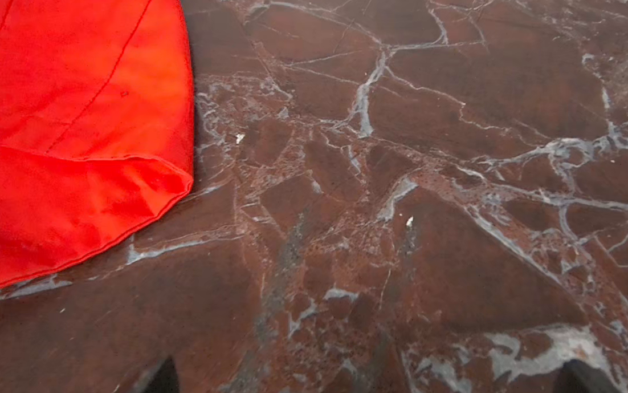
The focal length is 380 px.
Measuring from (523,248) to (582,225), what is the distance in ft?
0.126

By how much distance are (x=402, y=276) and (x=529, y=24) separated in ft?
0.758

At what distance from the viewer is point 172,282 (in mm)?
178

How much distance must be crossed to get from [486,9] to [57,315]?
1.062 ft

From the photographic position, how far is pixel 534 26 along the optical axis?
0.907 ft

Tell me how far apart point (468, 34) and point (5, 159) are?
288 mm

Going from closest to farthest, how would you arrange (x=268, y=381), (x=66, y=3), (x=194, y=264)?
(x=268, y=381) < (x=194, y=264) < (x=66, y=3)

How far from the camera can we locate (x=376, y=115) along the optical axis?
22.7 centimetres

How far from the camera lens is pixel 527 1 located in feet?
0.963

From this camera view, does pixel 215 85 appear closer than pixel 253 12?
Yes

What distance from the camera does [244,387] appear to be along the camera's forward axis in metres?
0.157

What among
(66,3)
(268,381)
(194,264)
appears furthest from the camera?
(66,3)

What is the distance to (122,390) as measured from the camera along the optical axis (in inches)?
3.58

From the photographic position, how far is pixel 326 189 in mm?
201

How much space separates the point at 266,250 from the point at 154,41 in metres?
0.150

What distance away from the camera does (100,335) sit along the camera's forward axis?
0.168m

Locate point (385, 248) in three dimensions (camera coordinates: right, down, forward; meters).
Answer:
(0.035, 0.023, 0.184)

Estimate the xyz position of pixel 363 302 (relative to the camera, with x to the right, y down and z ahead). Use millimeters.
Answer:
(23, 42, 171)

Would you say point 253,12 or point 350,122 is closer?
point 350,122

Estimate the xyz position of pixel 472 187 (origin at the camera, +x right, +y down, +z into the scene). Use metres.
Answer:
(0.087, -0.005, 0.201)

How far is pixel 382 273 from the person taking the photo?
0.178 m

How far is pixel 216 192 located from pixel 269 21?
0.137m

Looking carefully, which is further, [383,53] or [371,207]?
[383,53]
